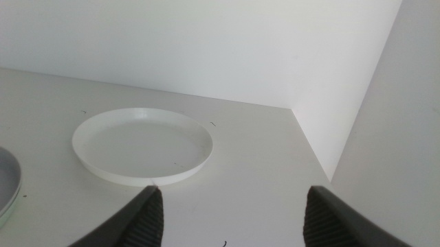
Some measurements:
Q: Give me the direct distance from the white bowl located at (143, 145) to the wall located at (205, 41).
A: Best guess: 10.0in.
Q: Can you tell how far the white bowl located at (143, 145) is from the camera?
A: Somewhere near 17.5in.
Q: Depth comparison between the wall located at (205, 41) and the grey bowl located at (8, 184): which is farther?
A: The more distant is the wall.
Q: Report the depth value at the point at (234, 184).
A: Maybe 15.7in.
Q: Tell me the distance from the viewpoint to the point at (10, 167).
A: 13.3in, roughly.
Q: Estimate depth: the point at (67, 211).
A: Roughly 12.5in from the viewpoint.
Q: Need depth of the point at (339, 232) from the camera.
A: The point at (339, 232) sits about 3.5in away.
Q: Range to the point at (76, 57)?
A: Around 24.1in.
